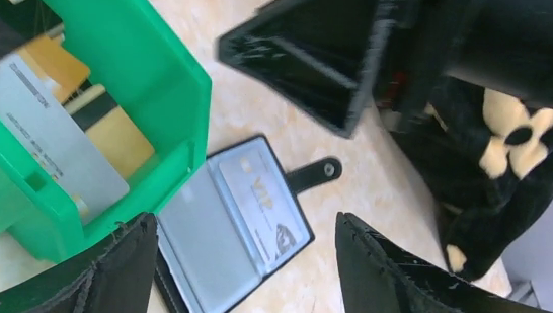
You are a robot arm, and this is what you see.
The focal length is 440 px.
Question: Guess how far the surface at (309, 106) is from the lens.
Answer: Approximately 7.6in.

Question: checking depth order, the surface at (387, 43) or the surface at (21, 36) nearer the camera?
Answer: The surface at (387, 43).

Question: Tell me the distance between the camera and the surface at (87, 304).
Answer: Approximately 3.2in.

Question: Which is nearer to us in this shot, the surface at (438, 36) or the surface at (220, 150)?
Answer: The surface at (438, 36).

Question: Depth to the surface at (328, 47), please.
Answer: Approximately 7.1in.

